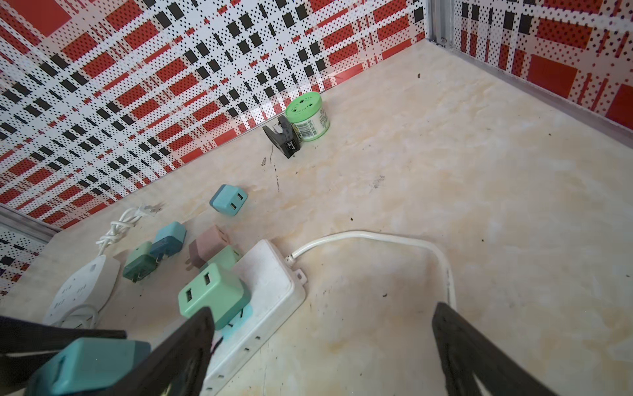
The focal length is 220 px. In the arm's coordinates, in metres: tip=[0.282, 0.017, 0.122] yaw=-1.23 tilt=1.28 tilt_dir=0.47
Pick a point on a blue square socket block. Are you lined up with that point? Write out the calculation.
Blue square socket block: at (227, 201)
Where the gripper would land, going straight down: (376, 367)
Error right in the picture ≈ -0.188 m
Error up in the picture ≈ 0.206 m
Picture right, in the arm's axes = (cos(yaw), sin(yaw)) = (cos(-1.23), sin(-1.23)) = (0.334, -0.942)
Picture up, in the arm's axes = (-sin(yaw), cos(yaw)) = (0.942, 0.334)
Move = error right * picture right + error up * picture up = -0.188 * (0.334, -0.942) + 0.206 * (0.942, 0.334) = (0.131, 0.246) m
Target = tip + move = (0.282, 0.017) + (0.131, 0.246) = (0.413, 0.263) m
Length of the move = sqrt(0.131^2 + 0.246^2) = 0.279 m
Lined up (within 0.02 m)? 0.279 >= 0.02, so no
